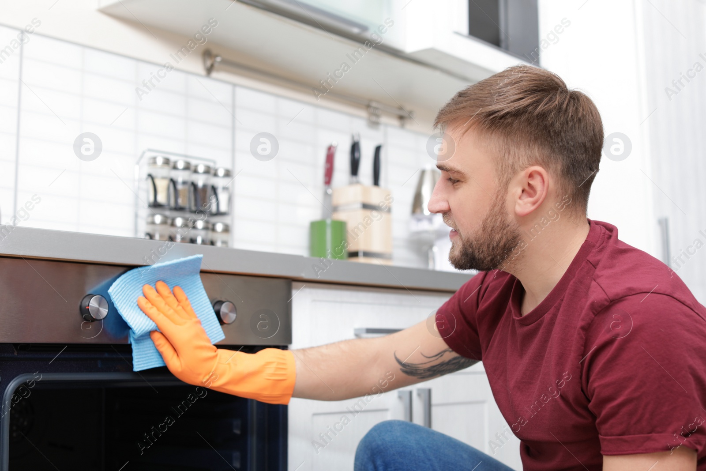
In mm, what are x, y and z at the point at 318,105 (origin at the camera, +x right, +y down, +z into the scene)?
(-109, -407, 1999)

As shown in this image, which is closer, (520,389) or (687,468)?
(687,468)

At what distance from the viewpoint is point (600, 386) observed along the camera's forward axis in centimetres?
81

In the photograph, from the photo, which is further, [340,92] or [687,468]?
[340,92]

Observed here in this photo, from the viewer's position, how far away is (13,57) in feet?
4.62

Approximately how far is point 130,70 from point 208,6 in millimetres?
263

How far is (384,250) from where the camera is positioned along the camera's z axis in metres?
1.86

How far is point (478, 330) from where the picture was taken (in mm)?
1168

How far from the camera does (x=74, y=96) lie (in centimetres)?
149

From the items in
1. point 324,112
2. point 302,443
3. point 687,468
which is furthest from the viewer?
point 324,112

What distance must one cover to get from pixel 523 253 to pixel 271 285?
0.44m

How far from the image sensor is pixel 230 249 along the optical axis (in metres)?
1.08

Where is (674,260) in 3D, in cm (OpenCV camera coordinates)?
(91, 7, 179)

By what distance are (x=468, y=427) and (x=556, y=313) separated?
66 cm

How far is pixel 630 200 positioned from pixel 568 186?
916mm

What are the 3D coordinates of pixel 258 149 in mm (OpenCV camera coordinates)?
(-272, -247, 1826)

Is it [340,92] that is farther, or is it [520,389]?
[340,92]

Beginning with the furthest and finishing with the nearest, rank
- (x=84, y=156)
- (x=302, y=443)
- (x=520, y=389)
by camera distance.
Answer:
(x=84, y=156) → (x=302, y=443) → (x=520, y=389)

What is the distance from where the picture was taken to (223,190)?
5.45 ft

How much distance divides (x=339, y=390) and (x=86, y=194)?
77 centimetres

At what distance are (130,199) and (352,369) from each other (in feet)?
2.42

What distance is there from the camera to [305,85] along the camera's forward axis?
1.96 m

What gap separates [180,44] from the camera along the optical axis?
1.70 m
